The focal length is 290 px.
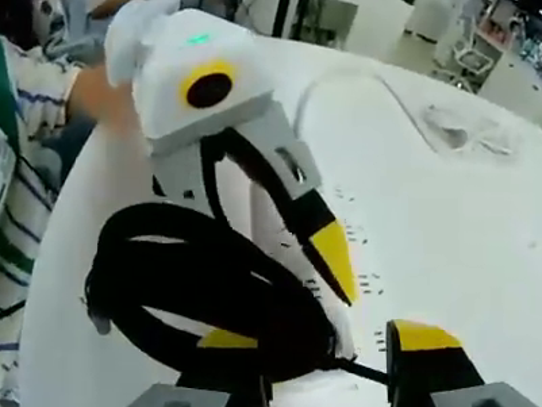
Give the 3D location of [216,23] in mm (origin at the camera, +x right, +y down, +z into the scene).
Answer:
(-29, -82, 113)

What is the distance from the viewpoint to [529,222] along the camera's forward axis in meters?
0.316

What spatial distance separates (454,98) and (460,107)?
0.149ft

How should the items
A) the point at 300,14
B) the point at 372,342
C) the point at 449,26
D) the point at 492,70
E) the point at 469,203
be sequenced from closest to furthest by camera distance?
the point at 372,342
the point at 469,203
the point at 300,14
the point at 492,70
the point at 449,26

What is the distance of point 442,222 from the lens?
0.288 meters

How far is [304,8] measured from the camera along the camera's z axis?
142.3 centimetres

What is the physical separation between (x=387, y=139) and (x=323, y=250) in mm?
273

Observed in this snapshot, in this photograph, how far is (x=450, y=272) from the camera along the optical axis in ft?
0.807

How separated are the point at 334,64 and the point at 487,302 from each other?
0.479m

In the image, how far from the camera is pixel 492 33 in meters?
2.492

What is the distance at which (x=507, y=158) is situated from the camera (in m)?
0.420

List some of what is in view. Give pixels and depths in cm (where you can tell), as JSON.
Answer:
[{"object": "coil", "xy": [160, 281]}, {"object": "desk", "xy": [496, 268], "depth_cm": 25.5}]

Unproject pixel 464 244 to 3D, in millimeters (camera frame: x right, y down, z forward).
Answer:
(219, 49, 272)

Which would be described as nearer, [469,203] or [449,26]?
[469,203]

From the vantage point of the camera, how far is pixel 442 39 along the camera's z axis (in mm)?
2789

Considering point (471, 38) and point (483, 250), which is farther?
point (471, 38)

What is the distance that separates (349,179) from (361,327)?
163 mm

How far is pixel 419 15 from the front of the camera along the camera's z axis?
3127 mm
